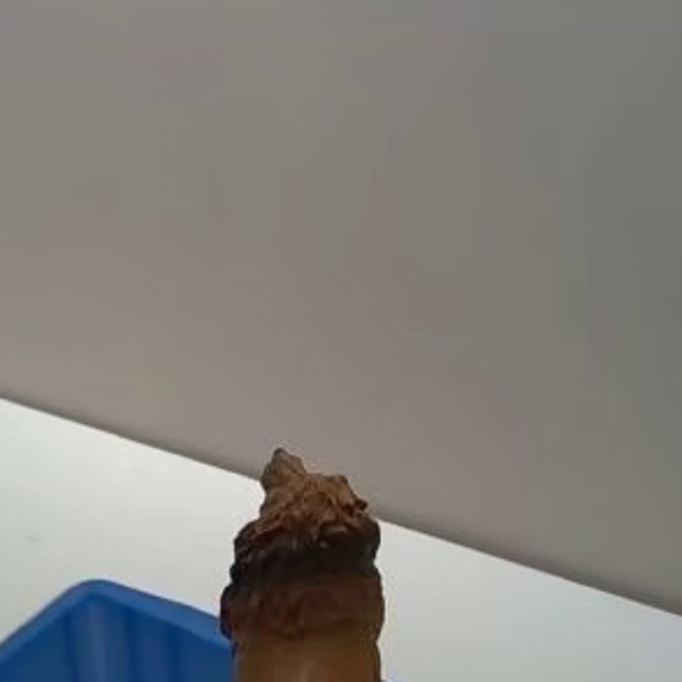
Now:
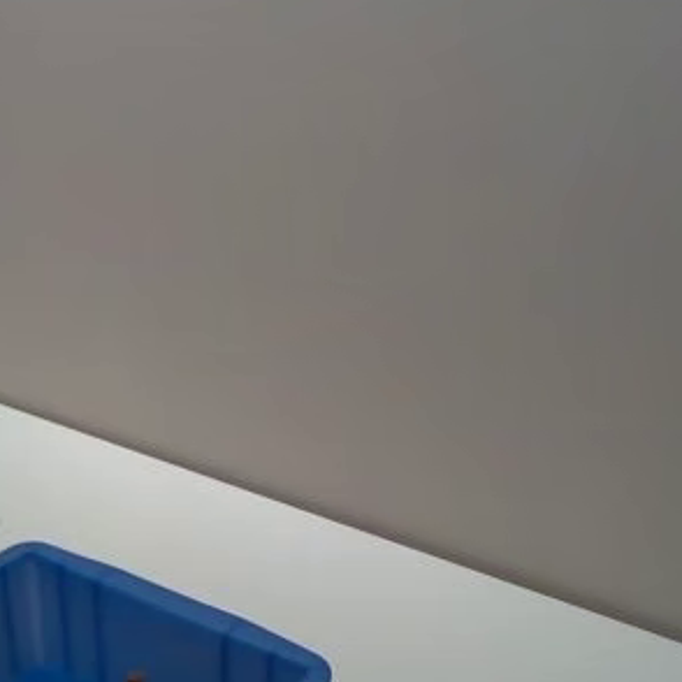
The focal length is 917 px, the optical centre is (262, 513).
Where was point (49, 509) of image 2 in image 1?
[85, 523]
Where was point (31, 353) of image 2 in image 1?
[47, 350]
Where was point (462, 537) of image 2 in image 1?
[530, 537]
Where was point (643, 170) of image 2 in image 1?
out of view
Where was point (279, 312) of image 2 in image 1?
[326, 303]
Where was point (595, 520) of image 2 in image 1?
[678, 520]
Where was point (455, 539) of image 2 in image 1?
[522, 540]
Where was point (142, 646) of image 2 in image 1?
out of view
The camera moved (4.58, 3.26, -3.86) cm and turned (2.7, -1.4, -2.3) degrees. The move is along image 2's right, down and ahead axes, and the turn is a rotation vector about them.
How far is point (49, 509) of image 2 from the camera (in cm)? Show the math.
In image 1: (85, 523)
Lens distortion: small
With the camera's turn undone = (85, 523) rotated by (-2.7, 1.4, 2.3) degrees = (107, 559)
Disparity in x = 107 - 49 = 58 px
Pixels from centre = 107 - 262 = -155 px
Depth = (focal length · move right - pixels from centre · move ahead) / disparity = (917 · 4.58 - (-155) · (-3.86)) / 58 = (4199.86 - 598.3) / 58 = 3601.56 / 58 = 62.1 cm
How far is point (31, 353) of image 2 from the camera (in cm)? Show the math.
In image 1: (47, 350)
Lens distortion: small
With the camera's turn undone = (47, 350) rotated by (-2.7, 1.4, 2.3) degrees = (78, 387)
Disparity in x = 78 - 31 = 47 px
Pixels from centre = 78 - 262 = -184 px
Depth = (focal length · move right - pixels from centre · move ahead) / disparity = (917 · 4.58 - (-184) · (-3.86)) / 47 = (4199.86 - 710.24) / 47 = 3489.62 / 47 = 74.2 cm
